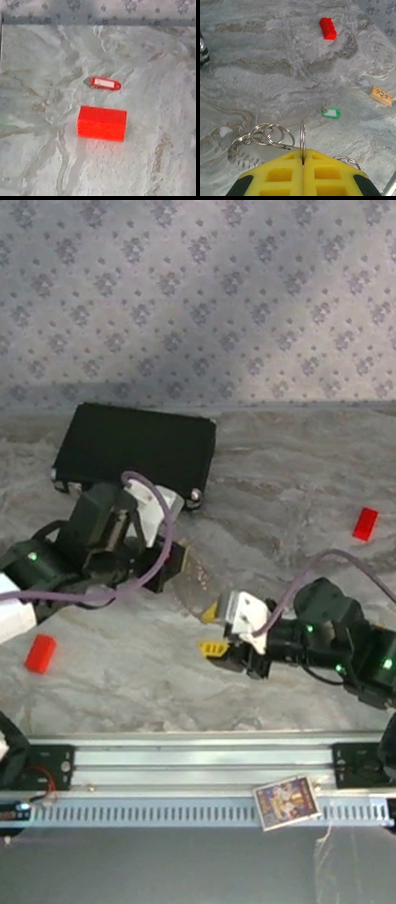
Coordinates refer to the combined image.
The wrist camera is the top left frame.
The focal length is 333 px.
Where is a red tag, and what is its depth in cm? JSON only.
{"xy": [105, 83], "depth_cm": 50.9}
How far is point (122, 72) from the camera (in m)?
0.54
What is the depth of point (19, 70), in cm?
51.0
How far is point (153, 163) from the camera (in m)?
0.42
